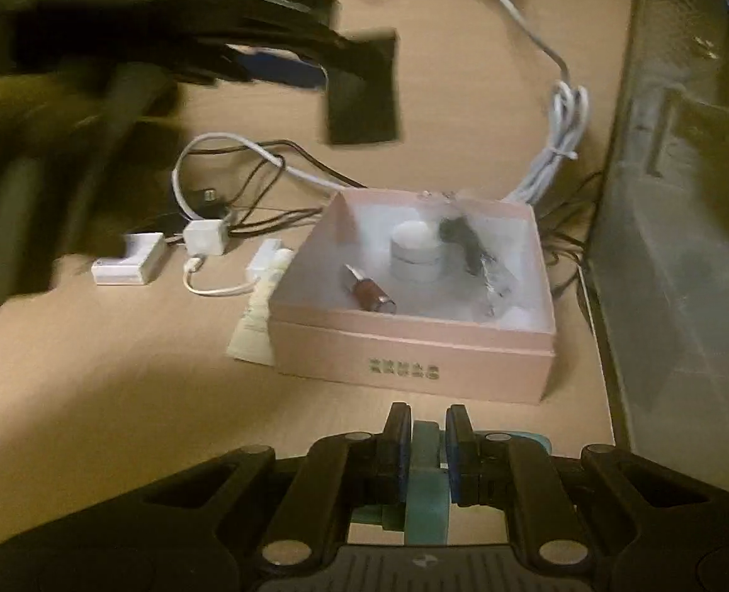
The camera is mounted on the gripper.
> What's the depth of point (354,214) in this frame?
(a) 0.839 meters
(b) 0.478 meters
b
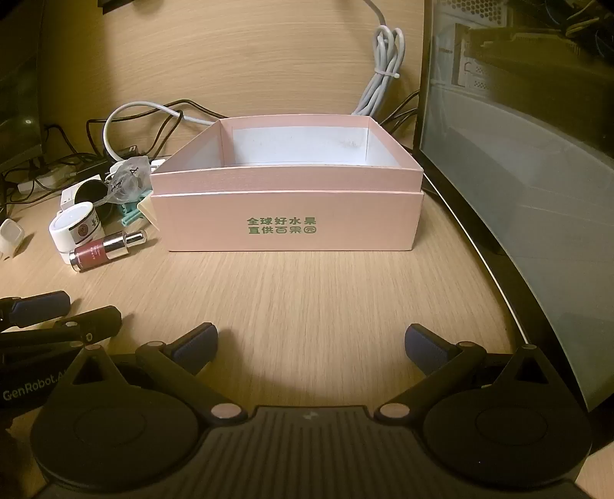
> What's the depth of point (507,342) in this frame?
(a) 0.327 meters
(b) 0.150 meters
b
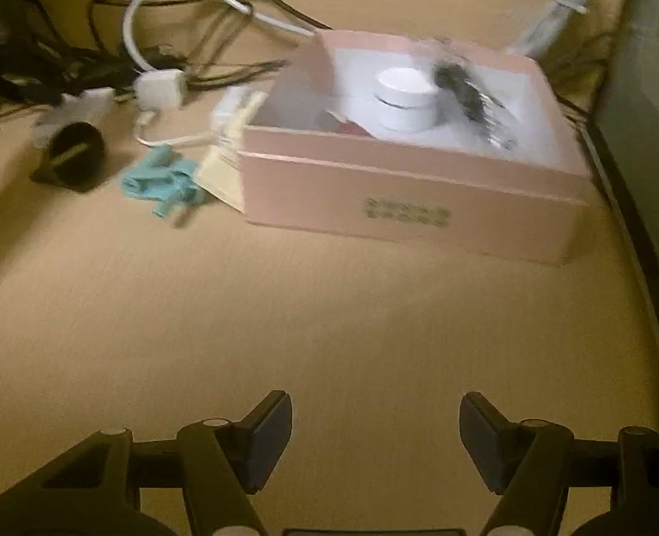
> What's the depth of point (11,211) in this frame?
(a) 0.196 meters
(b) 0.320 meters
b
